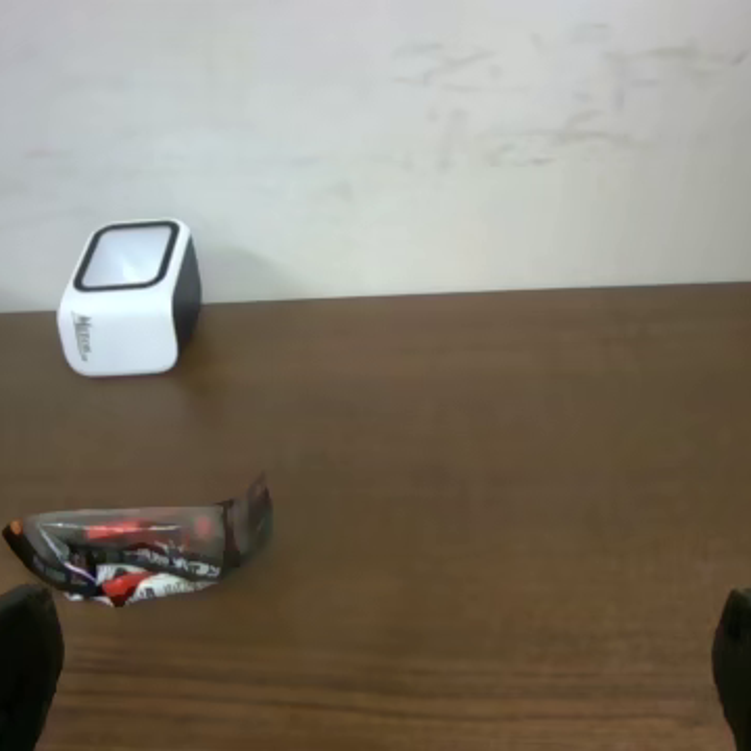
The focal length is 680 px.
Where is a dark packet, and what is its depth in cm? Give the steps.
Pixel: (124, 555)
Opposite edges: (30, 568), (270, 527)
Apparent size = sqrt((270 - 30)**2 + (568 - 527)**2) = 243 px
Real size ~ 11.7 cm
Depth = focal length * real size / apparent size = 680 * 11.7 / 243 = 32.7 cm
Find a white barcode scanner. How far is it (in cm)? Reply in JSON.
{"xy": [128, 313], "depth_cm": 50.3}
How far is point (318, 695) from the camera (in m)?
0.275
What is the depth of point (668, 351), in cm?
50.0
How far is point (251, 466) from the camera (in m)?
0.415
